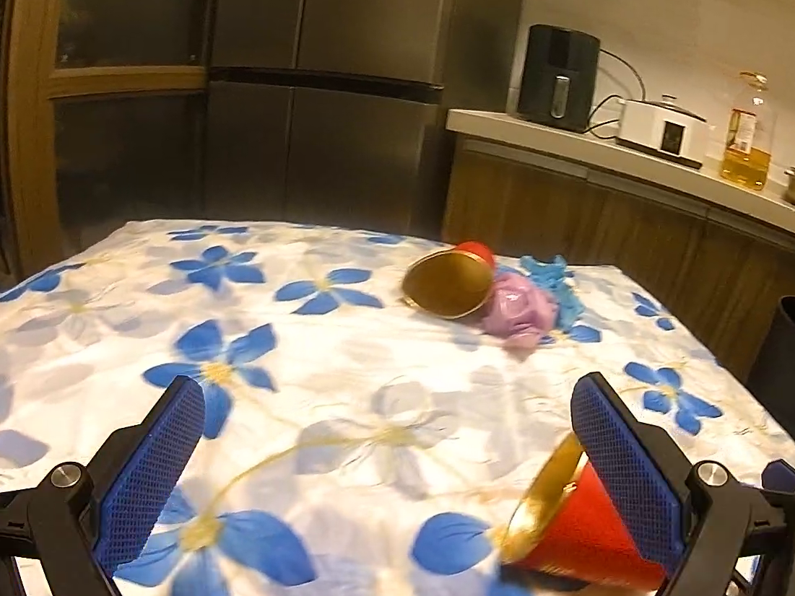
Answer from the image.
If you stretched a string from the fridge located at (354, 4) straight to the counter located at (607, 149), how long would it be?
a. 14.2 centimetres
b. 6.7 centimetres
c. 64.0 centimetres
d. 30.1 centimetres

c.

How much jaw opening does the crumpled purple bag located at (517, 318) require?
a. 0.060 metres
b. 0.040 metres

a.

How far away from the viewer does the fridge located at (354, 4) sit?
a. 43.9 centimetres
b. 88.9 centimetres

b.

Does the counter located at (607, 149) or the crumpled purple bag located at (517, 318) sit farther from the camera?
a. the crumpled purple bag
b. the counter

b.

